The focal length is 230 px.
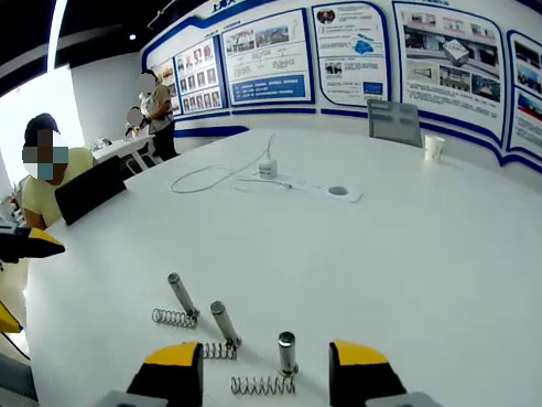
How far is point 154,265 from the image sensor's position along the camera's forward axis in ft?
0.975

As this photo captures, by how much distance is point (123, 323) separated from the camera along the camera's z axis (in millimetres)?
203

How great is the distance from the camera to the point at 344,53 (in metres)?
1.703

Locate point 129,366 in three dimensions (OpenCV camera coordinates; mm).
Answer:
(-143, 156, 155)

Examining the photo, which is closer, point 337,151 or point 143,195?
point 143,195

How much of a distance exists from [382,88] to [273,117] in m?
1.262

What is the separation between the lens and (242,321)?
20.8 cm

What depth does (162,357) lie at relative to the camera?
0.249 feet

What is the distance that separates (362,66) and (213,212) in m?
1.984

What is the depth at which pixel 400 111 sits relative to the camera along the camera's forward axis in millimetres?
1489

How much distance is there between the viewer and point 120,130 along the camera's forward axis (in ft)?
12.166

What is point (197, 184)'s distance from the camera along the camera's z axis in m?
0.559

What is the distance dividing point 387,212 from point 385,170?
0.757 feet

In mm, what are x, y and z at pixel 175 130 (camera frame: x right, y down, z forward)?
(-1716, -1375, 3853)

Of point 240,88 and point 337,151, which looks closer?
point 337,151

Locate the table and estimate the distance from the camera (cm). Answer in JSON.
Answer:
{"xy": [440, 272], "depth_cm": 23.0}

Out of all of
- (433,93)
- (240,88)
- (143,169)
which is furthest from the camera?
(240,88)

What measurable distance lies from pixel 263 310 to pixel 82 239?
452 mm
